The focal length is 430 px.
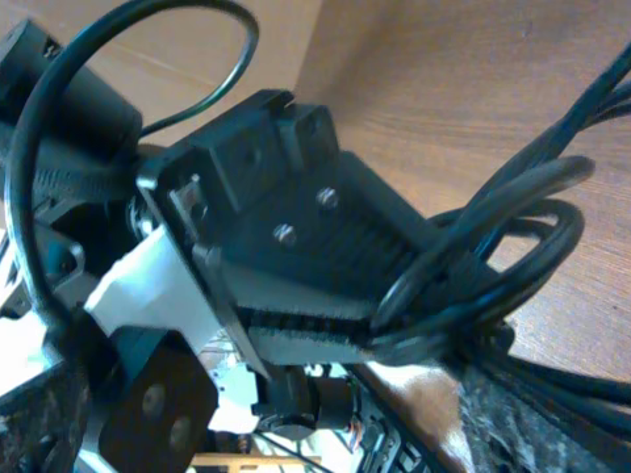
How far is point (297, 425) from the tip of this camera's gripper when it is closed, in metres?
0.404

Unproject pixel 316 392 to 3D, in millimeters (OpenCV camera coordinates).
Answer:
(0, 185, 511)

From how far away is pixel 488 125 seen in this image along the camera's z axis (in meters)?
0.499

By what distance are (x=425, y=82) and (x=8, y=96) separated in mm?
553

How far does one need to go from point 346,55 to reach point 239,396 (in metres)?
0.636

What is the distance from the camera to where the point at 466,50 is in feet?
1.815

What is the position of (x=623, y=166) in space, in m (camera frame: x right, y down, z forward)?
(0.255, -0.059, 0.376)

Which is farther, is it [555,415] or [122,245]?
[122,245]

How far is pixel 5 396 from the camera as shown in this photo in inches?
2.73

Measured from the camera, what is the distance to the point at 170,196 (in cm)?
13.3

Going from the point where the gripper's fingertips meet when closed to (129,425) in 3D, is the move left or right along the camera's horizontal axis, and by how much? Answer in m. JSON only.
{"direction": "left", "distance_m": 0.043}

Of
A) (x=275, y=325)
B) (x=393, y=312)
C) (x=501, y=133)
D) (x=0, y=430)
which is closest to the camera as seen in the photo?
(x=0, y=430)

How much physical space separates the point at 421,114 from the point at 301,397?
39.8cm

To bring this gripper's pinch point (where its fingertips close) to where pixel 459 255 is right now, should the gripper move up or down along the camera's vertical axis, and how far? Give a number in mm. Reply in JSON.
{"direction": "up", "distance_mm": 29}

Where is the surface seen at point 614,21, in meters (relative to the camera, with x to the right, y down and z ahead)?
(0.269, -0.194, 0.408)

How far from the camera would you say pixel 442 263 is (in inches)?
4.56

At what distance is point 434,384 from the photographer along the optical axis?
48.5cm

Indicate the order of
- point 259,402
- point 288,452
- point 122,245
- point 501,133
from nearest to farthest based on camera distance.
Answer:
point 122,245 → point 259,402 → point 501,133 → point 288,452

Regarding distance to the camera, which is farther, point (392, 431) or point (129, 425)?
point (392, 431)

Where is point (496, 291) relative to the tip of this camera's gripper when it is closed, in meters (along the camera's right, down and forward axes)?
(0.052, -0.021, 0.011)

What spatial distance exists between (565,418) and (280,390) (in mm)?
423

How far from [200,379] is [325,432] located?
1.595 feet

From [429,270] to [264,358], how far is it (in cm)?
7.1

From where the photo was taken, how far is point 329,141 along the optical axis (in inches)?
6.21

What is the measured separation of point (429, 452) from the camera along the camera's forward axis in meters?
0.465

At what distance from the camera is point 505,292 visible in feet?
0.347
